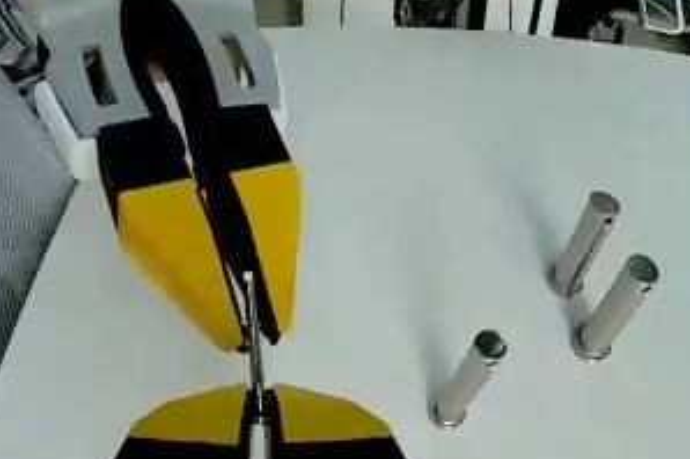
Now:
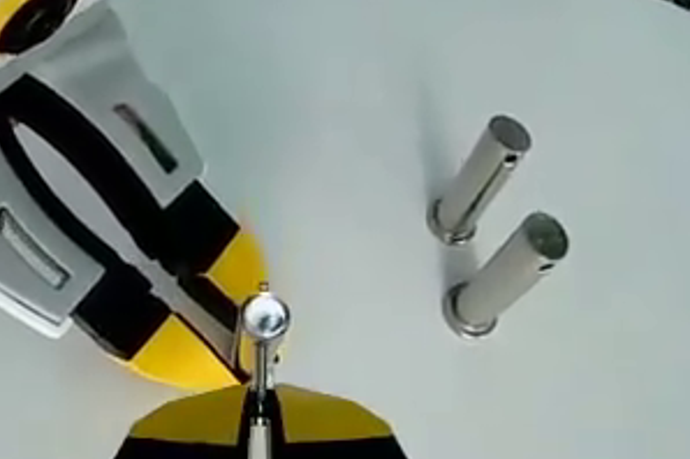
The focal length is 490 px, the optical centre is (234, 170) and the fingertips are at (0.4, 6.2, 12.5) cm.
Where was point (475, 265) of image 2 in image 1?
[589, 310]
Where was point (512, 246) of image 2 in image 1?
[617, 288]
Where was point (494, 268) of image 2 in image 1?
[604, 308]
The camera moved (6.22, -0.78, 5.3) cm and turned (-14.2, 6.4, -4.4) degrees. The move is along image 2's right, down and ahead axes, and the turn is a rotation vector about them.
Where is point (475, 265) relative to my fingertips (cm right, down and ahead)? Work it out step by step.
In image 1: (589, 310)
Lens distortion: too large to triangulate
Estimated depth ≈ 20.5 cm
Right of the camera ≈ 11.2 cm
Down from the camera ≈ 4.4 cm
From the fingertips = (right, down, depth) − fingertips = (11.2, 4.4, 20.5) − (0.4, 6.2, 12.5) = (10.8, -1.8, 8.0) cm
If I closed now, would that point be between the fingertips? no
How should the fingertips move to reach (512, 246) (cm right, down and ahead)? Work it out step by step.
In image 1: (617, 288)
Lens distortion: too large to triangulate
Estimated depth ≈ 14.9 cm
Right of the camera ≈ 9.7 cm
Down from the camera ≈ 2.6 cm
From the fingertips = (right, down, depth) − fingertips = (9.7, 2.6, 14.9) − (0.4, 6.2, 12.5) = (9.3, -3.6, 2.4) cm
If I closed now, would that point be between the fingertips? no
